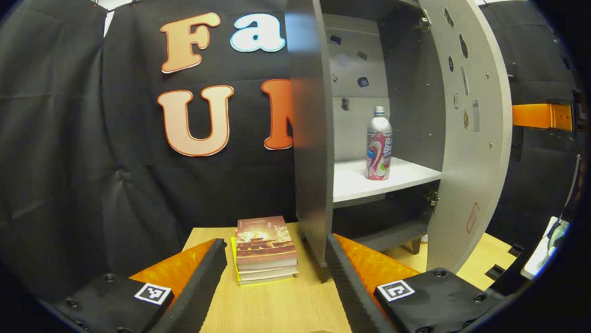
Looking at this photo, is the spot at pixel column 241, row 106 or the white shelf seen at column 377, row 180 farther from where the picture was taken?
The spot at pixel column 241, row 106 is the more distant one.
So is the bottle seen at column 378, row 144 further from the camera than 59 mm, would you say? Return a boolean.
True
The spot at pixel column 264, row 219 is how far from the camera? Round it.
Maybe 23 cm.
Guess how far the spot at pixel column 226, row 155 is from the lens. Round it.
Maybe 27 cm.
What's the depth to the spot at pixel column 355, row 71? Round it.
21 cm from the camera.
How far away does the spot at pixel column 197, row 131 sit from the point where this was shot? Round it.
Depth: 25 cm.
